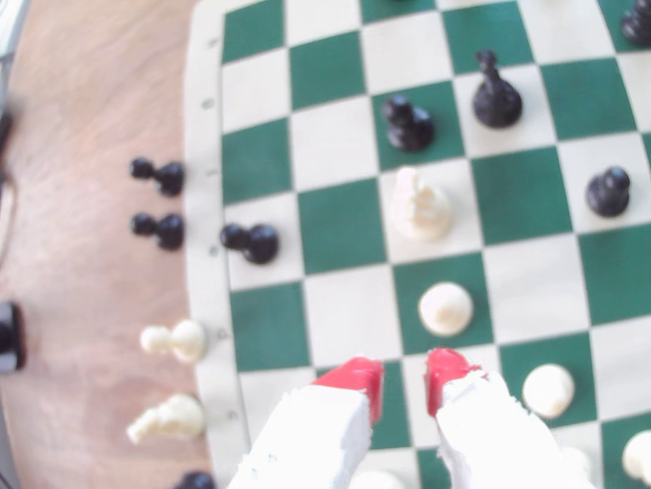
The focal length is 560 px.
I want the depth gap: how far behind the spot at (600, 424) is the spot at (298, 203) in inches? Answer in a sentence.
My estimate is 2.3 in.
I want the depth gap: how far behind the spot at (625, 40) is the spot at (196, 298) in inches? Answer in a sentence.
My estimate is 2.1 in.
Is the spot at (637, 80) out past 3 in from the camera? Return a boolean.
true
